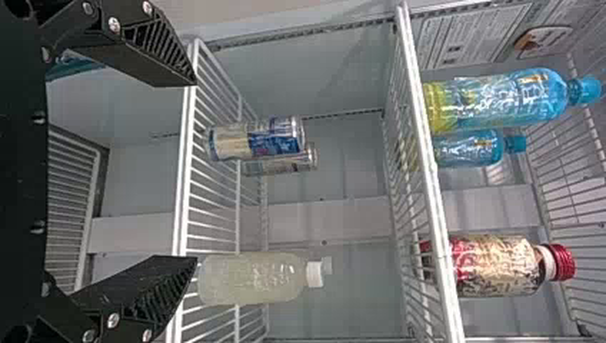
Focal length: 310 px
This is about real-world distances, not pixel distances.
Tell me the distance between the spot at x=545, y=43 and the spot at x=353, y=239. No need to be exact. 0.47 metres
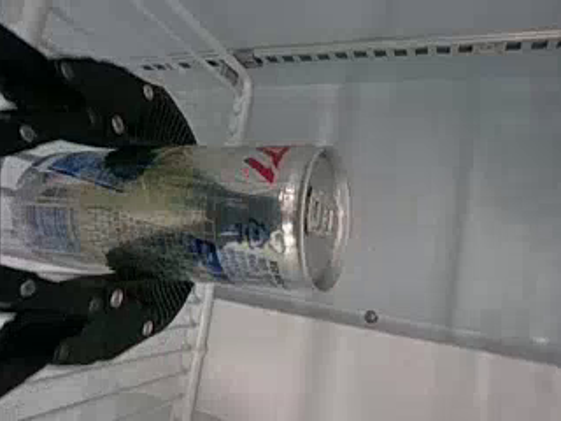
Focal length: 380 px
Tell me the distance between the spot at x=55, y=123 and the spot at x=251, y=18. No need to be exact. 0.18 metres
